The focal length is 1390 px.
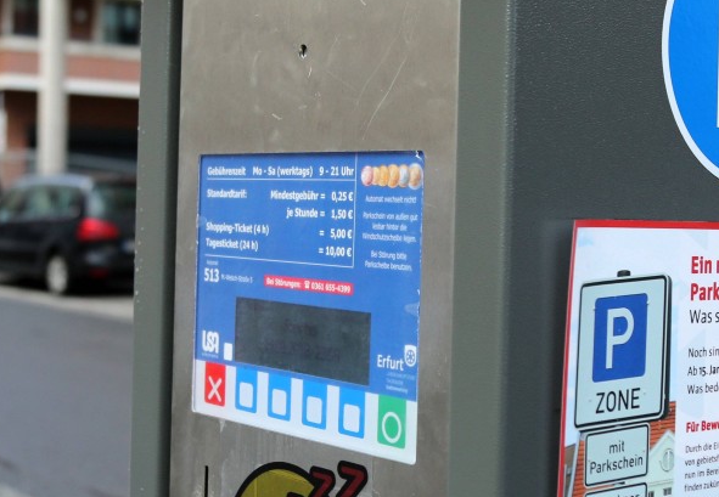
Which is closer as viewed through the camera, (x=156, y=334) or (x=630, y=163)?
(x=630, y=163)

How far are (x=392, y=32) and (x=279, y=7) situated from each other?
0.23 metres

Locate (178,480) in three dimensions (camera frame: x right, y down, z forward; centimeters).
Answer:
(-27, 35, 208)

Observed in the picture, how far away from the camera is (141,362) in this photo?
2.12m

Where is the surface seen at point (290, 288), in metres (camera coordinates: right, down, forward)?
(-0.09, 0.05, 1.88)

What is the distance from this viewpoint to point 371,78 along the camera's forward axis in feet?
5.73

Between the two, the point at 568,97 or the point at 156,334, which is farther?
the point at 156,334

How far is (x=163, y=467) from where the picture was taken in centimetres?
210

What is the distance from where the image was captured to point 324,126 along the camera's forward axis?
1813mm

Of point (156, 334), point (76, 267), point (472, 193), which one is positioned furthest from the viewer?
point (76, 267)

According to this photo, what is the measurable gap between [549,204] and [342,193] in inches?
11.5

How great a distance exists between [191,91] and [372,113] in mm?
392

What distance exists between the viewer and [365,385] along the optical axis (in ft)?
5.82

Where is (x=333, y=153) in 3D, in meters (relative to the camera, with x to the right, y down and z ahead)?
(-0.03, -0.12, 1.80)

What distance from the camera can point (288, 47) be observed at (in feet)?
6.12

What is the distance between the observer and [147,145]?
6.90 feet

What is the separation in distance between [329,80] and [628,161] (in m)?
0.40

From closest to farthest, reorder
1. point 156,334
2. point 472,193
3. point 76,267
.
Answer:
1. point 472,193
2. point 156,334
3. point 76,267

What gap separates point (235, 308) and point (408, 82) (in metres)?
0.46

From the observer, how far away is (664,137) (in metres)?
1.80

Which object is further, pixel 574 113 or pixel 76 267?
pixel 76 267

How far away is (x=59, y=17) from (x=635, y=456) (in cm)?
2458

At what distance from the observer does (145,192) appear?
210 cm
